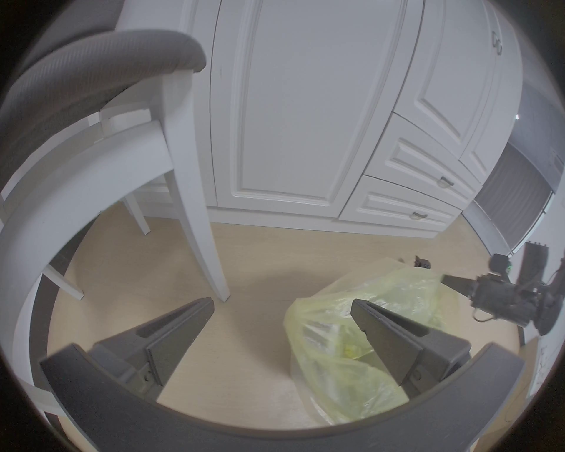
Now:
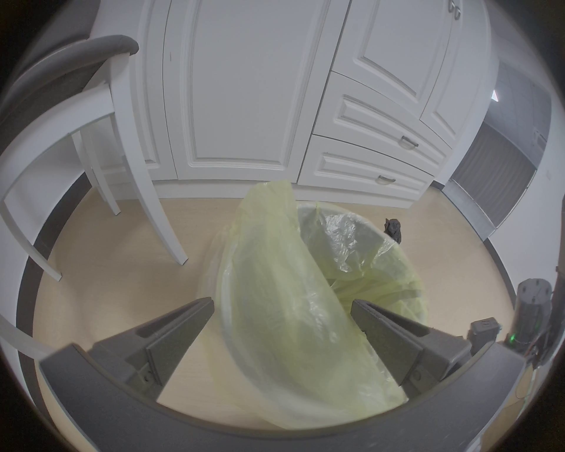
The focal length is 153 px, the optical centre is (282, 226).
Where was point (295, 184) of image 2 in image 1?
[336, 219]
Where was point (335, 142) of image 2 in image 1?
[382, 183]
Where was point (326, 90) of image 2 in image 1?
[384, 132]
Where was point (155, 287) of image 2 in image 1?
hidden
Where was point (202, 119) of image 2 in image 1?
[253, 150]
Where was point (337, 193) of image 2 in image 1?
[373, 227]
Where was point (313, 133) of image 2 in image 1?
[364, 174]
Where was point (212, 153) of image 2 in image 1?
[258, 185]
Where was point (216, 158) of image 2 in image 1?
[262, 190]
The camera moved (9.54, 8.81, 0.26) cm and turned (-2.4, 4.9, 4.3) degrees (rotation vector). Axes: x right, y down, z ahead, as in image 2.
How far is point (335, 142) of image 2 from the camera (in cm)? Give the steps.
Same point in image 1: (382, 183)
Lens distortion: too large to triangulate
Estimated depth ≈ 42.5 cm
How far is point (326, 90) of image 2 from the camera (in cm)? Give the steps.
Same point in image 1: (384, 132)
Lens distortion: too large to triangulate
Estimated depth ≈ 30.1 cm
